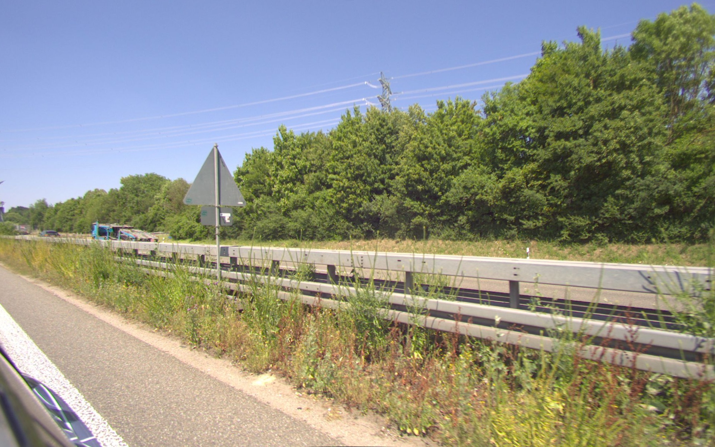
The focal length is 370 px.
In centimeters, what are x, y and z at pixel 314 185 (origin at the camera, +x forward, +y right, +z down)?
(3907, -392, -375)

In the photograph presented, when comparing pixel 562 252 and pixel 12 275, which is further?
pixel 562 252

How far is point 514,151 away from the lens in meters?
26.6

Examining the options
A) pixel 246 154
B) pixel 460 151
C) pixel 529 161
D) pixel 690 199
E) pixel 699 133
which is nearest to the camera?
pixel 690 199

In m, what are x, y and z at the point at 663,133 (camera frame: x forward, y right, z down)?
(20.94, 17.58, -4.89)

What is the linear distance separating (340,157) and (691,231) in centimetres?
2595

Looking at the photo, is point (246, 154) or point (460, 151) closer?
point (460, 151)

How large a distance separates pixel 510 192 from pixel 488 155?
17.6ft

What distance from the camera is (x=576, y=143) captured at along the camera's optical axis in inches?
866

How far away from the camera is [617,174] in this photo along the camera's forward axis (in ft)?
76.6

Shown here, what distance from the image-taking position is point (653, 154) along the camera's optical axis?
21.5m

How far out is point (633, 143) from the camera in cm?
2010

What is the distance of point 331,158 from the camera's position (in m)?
37.8

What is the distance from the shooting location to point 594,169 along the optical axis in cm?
2449

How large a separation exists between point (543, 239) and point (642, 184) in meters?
6.06

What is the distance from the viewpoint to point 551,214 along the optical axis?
23.8 m

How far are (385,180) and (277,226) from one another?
569 inches

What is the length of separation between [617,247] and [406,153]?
16413mm

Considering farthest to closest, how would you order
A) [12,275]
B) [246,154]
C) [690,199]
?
[246,154], [690,199], [12,275]

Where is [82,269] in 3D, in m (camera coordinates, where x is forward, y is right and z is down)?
(9.76, -7.08, 1.22)

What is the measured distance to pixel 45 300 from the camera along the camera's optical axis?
8.17 m

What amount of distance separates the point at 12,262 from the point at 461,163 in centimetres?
2784

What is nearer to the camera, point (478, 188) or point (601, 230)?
point (601, 230)
